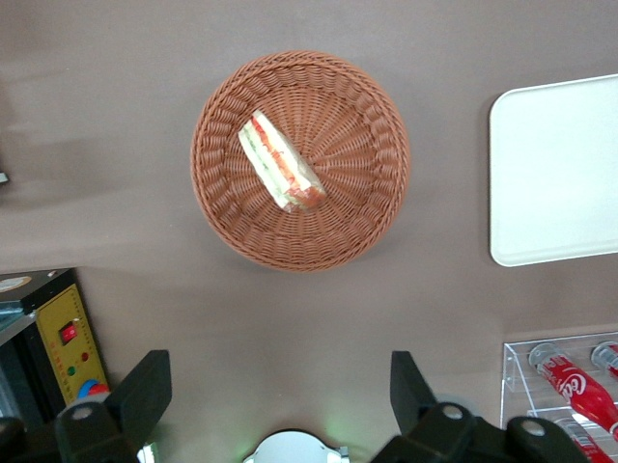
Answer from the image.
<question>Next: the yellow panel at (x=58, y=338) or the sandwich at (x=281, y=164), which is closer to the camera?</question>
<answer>That would be the sandwich.</answer>
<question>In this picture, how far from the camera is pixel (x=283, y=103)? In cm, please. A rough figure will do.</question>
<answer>Roughly 51 cm.</answer>
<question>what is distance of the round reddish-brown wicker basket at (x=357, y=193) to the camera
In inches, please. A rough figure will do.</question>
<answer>That's 22 in.</answer>
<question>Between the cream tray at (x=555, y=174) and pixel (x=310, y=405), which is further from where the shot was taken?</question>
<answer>Pixel (x=310, y=405) sits farther back.</answer>
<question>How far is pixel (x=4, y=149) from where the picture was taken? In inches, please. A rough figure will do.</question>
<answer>Around 21 in.</answer>
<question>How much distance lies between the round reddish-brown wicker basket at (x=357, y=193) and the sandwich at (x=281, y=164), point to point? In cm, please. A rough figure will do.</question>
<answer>~15 cm</answer>
